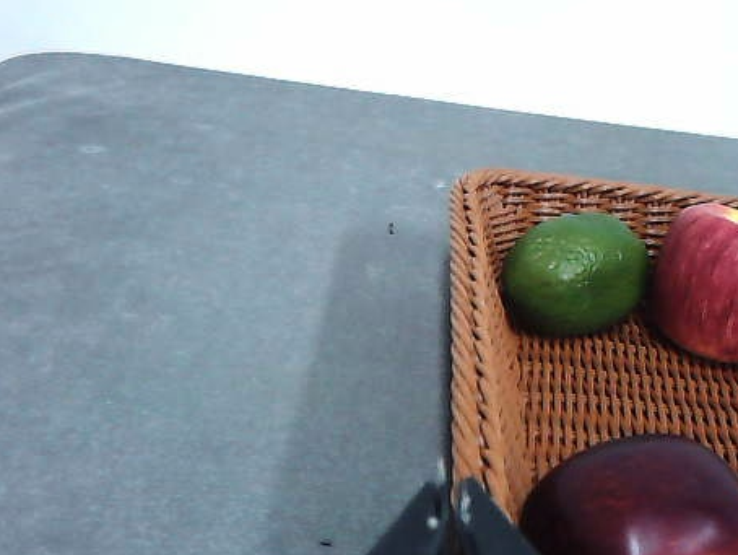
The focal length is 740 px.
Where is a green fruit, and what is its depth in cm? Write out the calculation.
Position in the image: (576, 269)
Opposite edges: (502, 281), (648, 267)
Size in the image = √((648 - 502)² + (281 - 267)²) = 147 px
Real size ≈ 7.2 cm
Depth = focal length · real size / size in the image = 740 · 7.2 / 147 = 36.2 cm
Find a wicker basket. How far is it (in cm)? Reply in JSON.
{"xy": [532, 397], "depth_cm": 32.5}
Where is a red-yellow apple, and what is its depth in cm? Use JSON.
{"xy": [735, 272], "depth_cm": 32.8}
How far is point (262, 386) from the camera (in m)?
0.326
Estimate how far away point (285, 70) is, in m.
0.701
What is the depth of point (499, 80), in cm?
70.5
